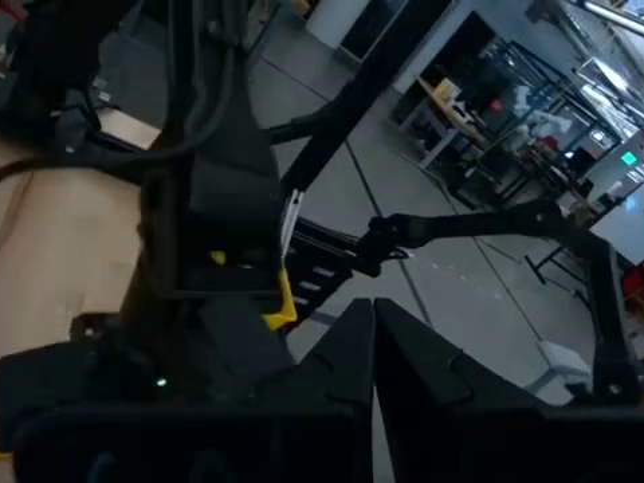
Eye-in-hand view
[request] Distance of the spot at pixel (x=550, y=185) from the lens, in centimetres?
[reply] 496.8 centimetres
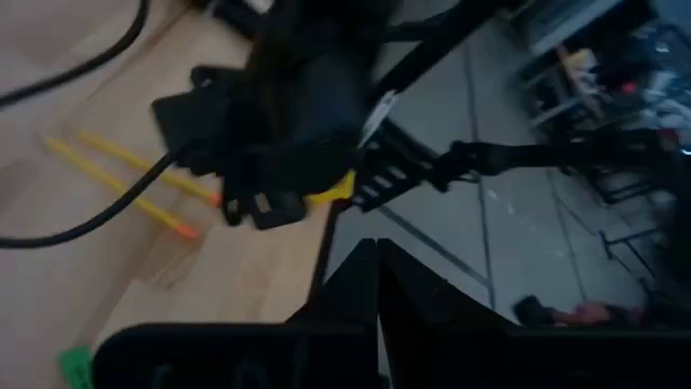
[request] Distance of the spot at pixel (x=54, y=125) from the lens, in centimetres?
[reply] 35.4 centimetres
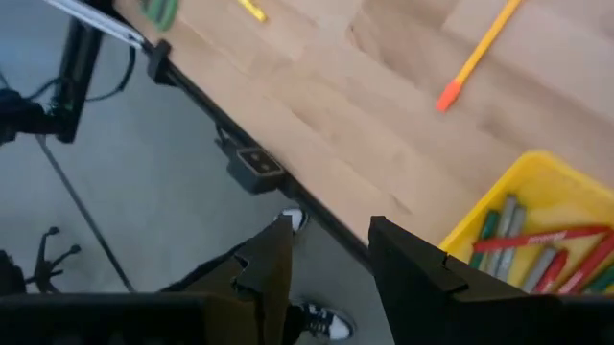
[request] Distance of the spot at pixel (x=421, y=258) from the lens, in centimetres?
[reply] 7.3 centimetres
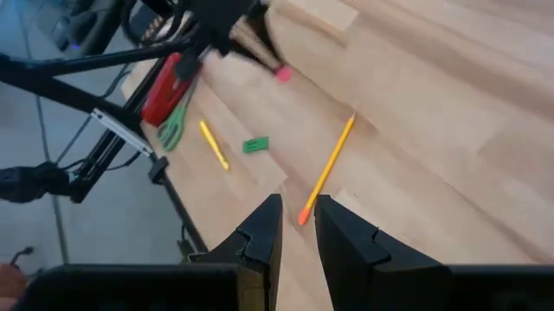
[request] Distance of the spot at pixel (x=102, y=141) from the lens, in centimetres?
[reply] 72.9 centimetres
